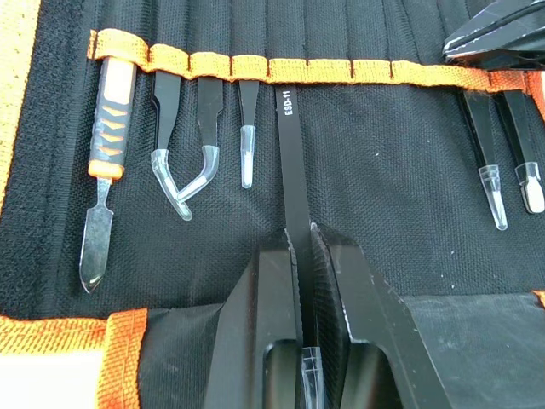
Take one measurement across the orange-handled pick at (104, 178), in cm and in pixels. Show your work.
True size ≈ 7.4 cm
Opposite edges: (90, 292), (119, 60)
Size in pixels = √((119 − 90)² + (292 − 60)²) = 234 px
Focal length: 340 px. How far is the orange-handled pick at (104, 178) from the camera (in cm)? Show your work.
Depth = focal length × true size / size in pixels = 340 × 7.4 / 234 = 10.8 cm
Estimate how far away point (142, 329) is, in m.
0.09
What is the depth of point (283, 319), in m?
0.06
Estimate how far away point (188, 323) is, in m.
0.09
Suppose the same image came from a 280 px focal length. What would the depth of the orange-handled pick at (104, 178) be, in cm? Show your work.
Depth = focal length × true size / size in pixels = 280 × 7.4 / 234 = 8.9 cm
